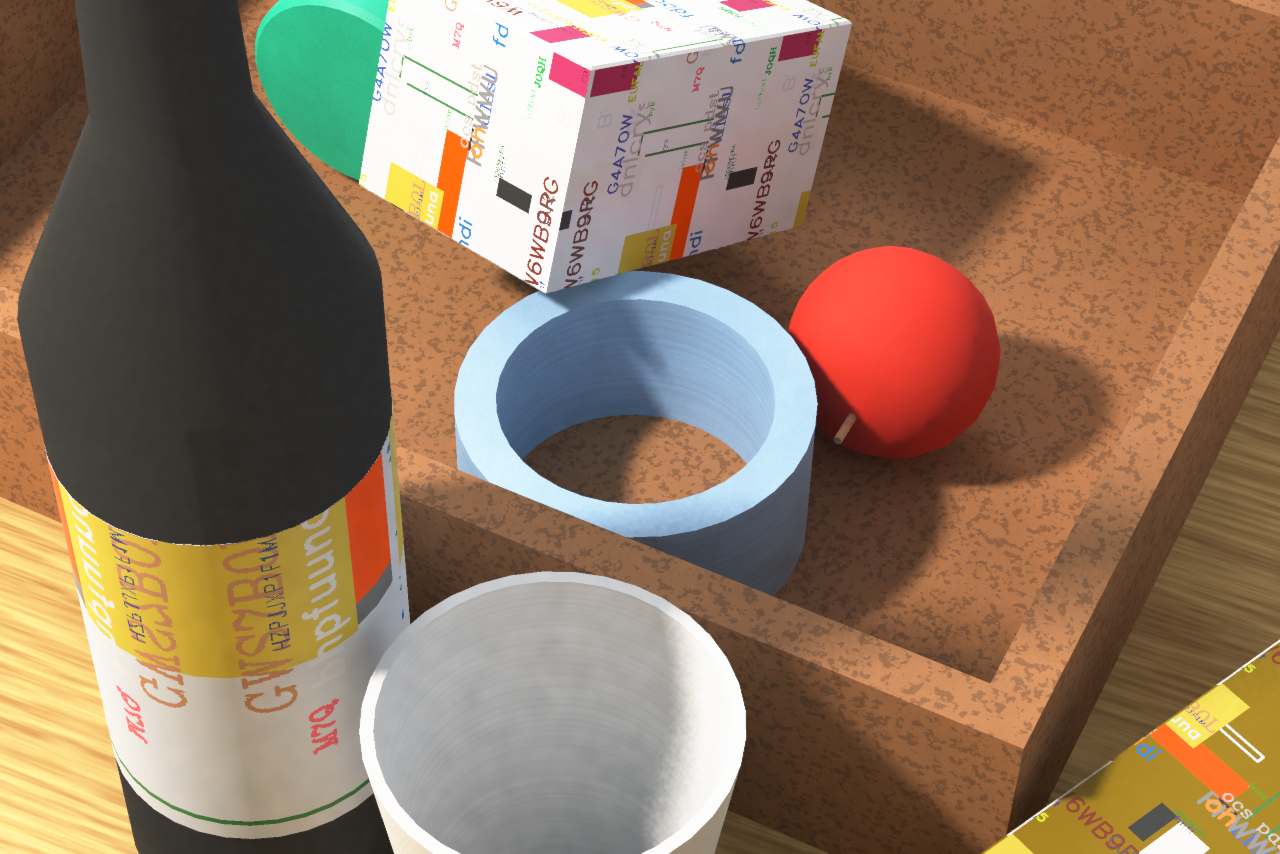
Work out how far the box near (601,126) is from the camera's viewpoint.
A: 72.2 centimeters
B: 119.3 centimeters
A
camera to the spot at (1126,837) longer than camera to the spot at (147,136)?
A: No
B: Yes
B
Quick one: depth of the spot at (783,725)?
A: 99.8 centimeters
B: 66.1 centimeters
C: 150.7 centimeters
B
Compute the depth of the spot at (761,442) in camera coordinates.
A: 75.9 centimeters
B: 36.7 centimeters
A
